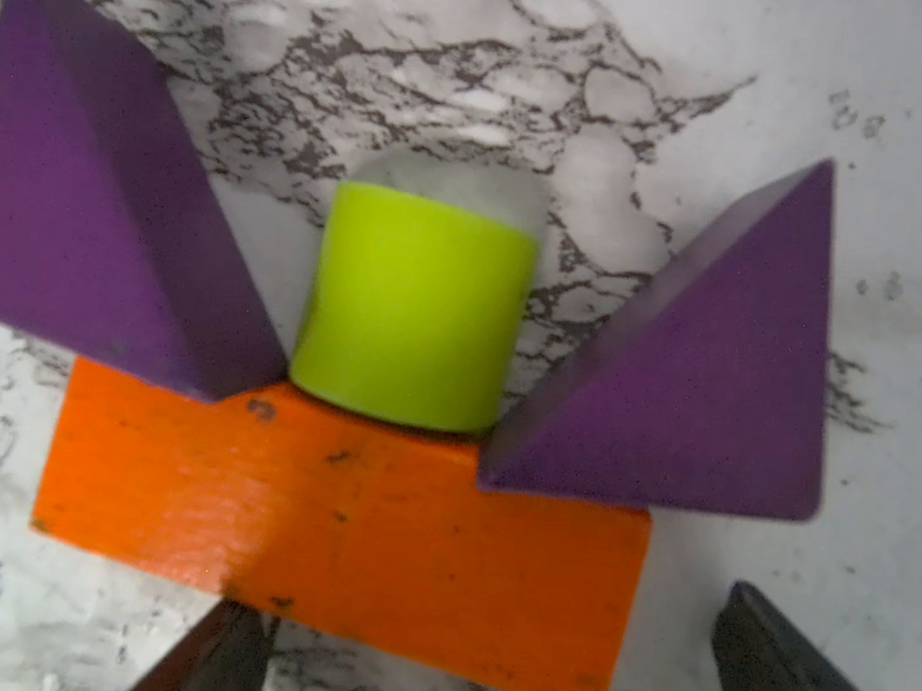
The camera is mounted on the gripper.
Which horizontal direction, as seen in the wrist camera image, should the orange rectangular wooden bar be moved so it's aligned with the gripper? right
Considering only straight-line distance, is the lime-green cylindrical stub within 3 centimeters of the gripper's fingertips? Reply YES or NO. NO
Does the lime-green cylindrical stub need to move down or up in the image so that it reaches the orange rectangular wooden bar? down
